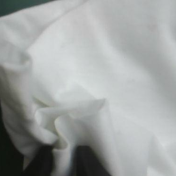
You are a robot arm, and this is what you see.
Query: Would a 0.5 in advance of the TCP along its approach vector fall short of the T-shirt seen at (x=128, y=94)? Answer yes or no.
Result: Yes
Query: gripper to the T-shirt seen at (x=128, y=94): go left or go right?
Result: Right
